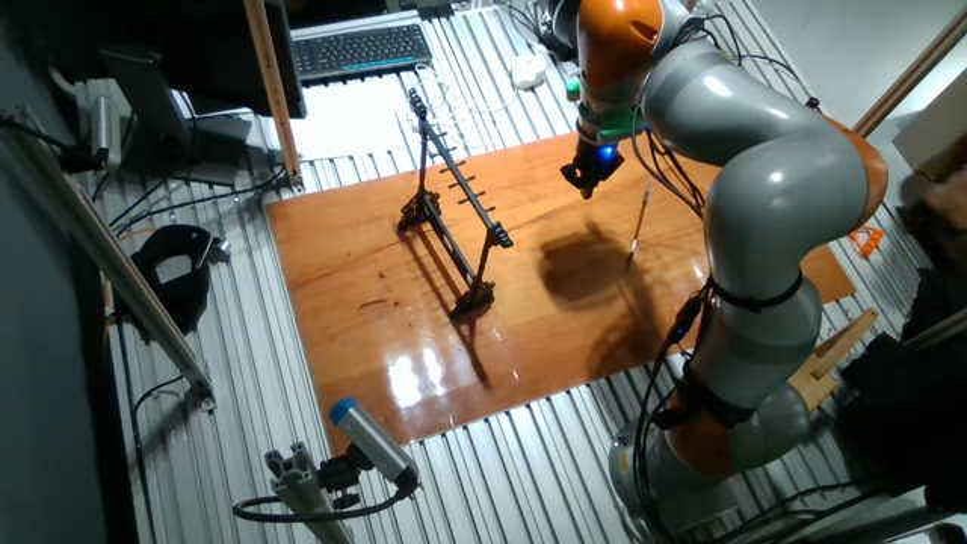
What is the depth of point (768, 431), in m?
0.959
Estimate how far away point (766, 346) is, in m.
0.864
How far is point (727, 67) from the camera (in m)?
0.876
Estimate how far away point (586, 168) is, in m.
1.264
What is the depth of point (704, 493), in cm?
113.7
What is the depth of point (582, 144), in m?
1.220
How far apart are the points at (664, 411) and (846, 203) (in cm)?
39.7
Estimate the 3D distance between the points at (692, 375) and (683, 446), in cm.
10.2
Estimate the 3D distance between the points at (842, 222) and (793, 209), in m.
0.069
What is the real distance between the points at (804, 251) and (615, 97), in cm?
43.3
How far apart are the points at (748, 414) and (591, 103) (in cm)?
54.2
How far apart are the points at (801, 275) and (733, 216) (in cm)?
13.2
